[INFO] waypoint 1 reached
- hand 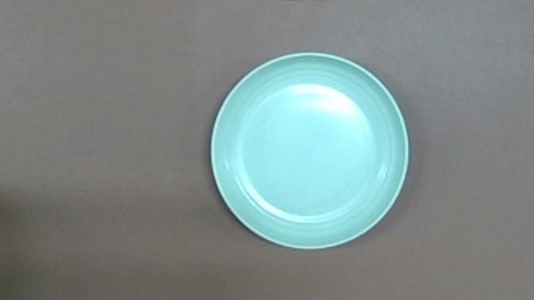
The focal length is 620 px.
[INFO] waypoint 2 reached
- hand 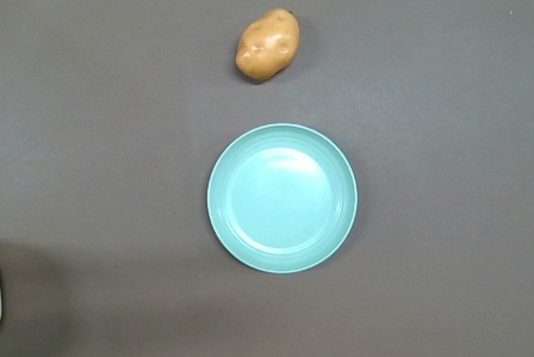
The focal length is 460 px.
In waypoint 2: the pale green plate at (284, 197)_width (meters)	0.20
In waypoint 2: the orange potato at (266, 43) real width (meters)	0.09
